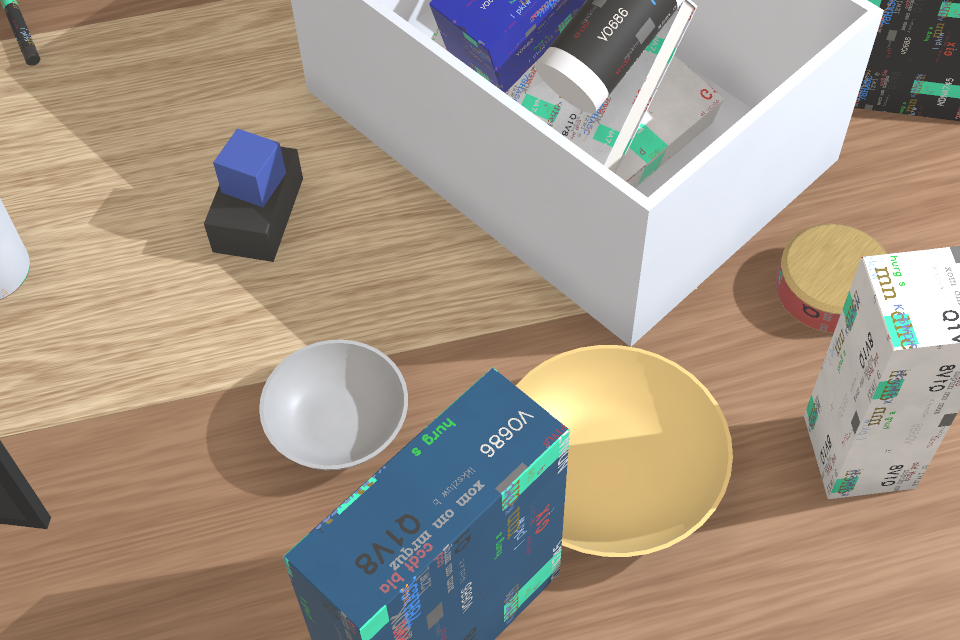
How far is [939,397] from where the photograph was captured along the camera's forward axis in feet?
2.850

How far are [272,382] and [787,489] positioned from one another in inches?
15.05

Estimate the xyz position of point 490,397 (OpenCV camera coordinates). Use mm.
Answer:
(6, 45, 790)

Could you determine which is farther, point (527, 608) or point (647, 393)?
point (647, 393)

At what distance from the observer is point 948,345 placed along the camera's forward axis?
0.814 meters

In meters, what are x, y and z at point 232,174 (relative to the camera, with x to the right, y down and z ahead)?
(-0.192, -0.113, 1.063)

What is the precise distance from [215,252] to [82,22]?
0.305 m

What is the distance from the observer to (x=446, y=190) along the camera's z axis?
44.17 inches

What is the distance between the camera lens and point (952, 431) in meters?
1.008

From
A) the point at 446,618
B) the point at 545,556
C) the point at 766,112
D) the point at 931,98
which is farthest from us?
the point at 931,98

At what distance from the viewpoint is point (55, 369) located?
1.052m

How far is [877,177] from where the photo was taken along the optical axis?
1.140 metres

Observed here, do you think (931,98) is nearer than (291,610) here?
No

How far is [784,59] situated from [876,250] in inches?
6.93

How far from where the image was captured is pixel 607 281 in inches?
39.93

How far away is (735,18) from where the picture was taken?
3.680ft

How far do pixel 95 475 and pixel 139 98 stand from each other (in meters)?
0.368
